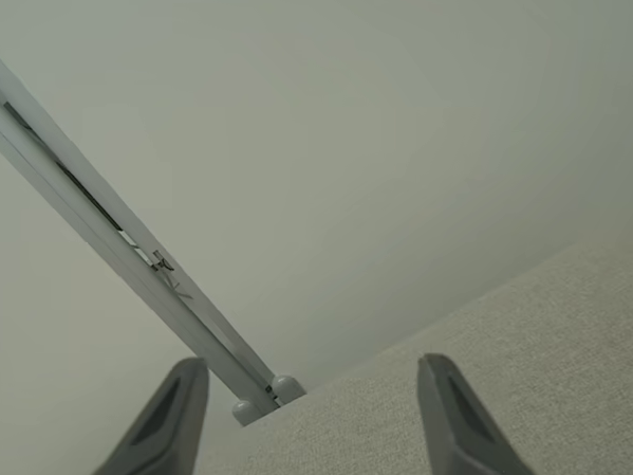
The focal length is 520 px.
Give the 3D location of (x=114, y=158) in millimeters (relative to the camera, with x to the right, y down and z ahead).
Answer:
(-250, -96, 647)

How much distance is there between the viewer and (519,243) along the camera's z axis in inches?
27.45

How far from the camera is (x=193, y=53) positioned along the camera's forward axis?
600 mm

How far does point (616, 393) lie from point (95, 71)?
59.5 cm

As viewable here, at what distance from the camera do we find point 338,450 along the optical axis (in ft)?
1.22

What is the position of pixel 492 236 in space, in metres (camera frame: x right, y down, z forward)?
(0.230, 0.001, 0.693)

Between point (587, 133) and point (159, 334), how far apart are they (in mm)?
617

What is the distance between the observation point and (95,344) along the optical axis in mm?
742

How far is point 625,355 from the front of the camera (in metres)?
0.31

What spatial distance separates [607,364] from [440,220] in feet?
1.27

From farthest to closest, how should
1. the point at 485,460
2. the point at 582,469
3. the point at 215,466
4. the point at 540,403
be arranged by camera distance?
the point at 215,466, the point at 540,403, the point at 582,469, the point at 485,460

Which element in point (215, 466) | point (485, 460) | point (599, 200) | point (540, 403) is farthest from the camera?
point (599, 200)

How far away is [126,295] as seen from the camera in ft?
2.34

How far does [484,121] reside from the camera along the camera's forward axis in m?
0.63

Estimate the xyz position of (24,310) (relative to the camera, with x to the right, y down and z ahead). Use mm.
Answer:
(-411, 103, 714)

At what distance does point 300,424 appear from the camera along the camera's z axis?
43.1cm

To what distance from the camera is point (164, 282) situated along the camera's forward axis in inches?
28.25

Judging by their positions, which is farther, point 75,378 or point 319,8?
point 75,378

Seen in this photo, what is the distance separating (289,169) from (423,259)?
0.712ft

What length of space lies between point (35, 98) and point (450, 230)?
53.1cm

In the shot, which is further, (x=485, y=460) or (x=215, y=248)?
(x=215, y=248)

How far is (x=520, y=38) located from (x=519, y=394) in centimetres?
42.8
